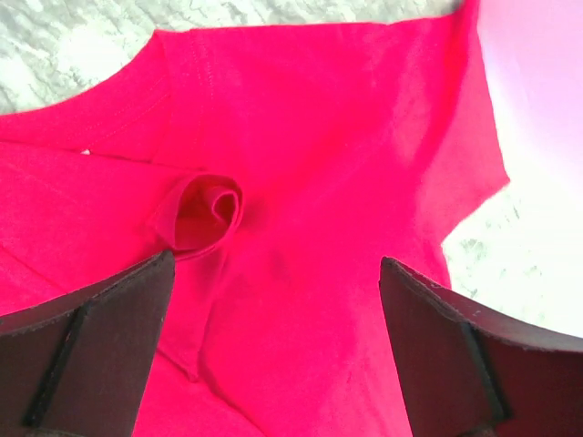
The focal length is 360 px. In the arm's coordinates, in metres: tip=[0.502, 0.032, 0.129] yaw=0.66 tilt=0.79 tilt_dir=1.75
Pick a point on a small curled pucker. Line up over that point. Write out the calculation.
Small curled pucker: pixel (205, 214)
Going straight down, the gripper lands at: (231, 230)
Error right in the image ~ -0.012 m
Error up in the image ~ 0.008 m
Image right, in the arm's axes = (cos(yaw), sin(yaw)) = (cos(0.66), sin(0.66)) = (0.790, 0.613)
Image up, in the arm's axes = (-sin(yaw), cos(yaw)) = (-0.613, 0.790)
Move = error right * image right + error up * image up = -0.012 * (0.790, 0.613) + 0.008 * (-0.613, 0.790) = (-0.014, -0.001) m
Goal = tip + move = (0.502, 0.032) + (-0.014, -0.001) = (0.488, 0.031) m
Length of the move = sqrt((-0.014)**2 + (-0.001)**2) = 0.014 m
Lined up before the move (within 0.02 m)? 0.014 < 0.02, so yes
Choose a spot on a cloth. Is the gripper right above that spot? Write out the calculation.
Cloth: pixel (346, 137)
Going straight down, the gripper lands at: (231, 230)
Error right in the image ~ 0.096 m
Error up in the image ~ 0.057 m
Image right, in the arm's axes = (cos(yaw), sin(yaw)) = (cos(0.66), sin(0.66)) = (0.790, 0.613)
Image up, in the arm's axes = (-sin(yaw), cos(yaw)) = (-0.613, 0.790)
Move = error right * image right + error up * image up = 0.096 * (0.790, 0.613) + 0.057 * (-0.613, 0.790) = (0.041, 0.104) m
Goal = tip + move = (0.502, 0.032) + (0.041, 0.104) = (0.543, 0.136) m
Length of the move = sqrt(0.041**2 + 0.104**2) = 0.112 m
Lined up (within 0.02 m)? 0.112 >= 0.02, so no
